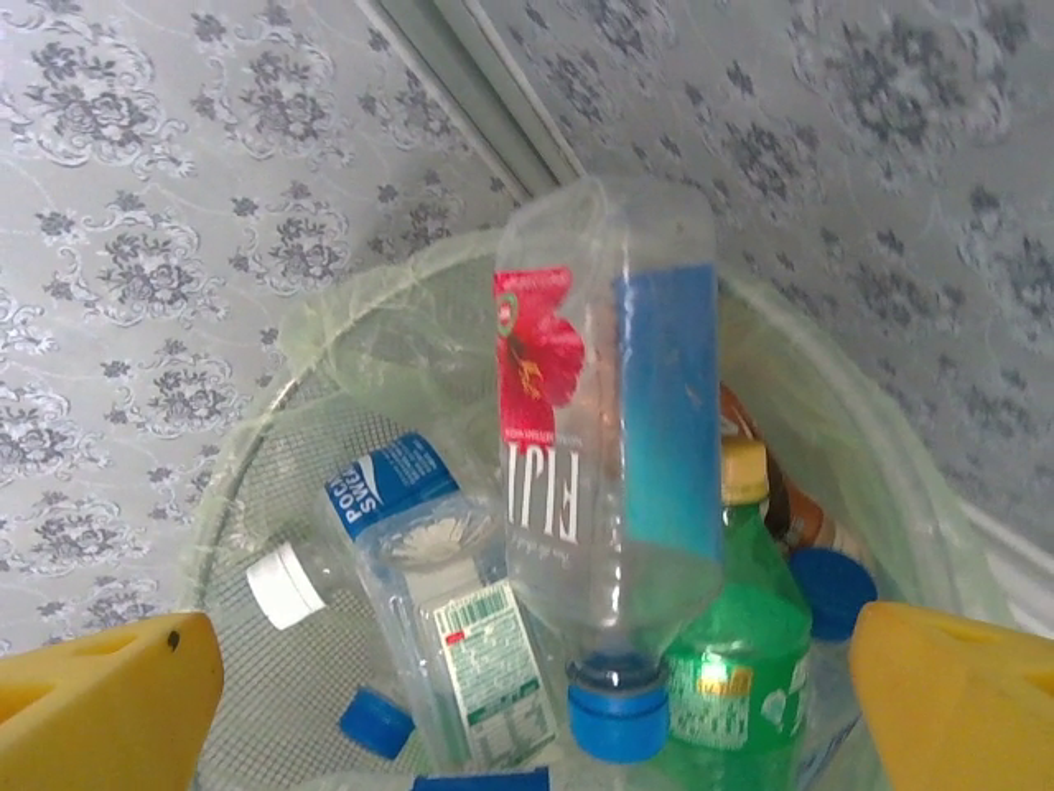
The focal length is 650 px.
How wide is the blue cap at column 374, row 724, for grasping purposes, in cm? 2.8 centimetres wide.
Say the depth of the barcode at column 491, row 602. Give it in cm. The camera is 20.4 centimetres from the barcode at column 491, row 602.
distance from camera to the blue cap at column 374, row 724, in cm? Around 27.3 centimetres.
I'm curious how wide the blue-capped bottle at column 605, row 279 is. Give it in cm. I'd estimate 6.1 centimetres.
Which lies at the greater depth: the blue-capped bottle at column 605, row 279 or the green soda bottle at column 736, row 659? The green soda bottle lies farther out.
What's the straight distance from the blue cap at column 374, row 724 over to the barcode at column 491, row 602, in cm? Best guess: 11.6 centimetres.
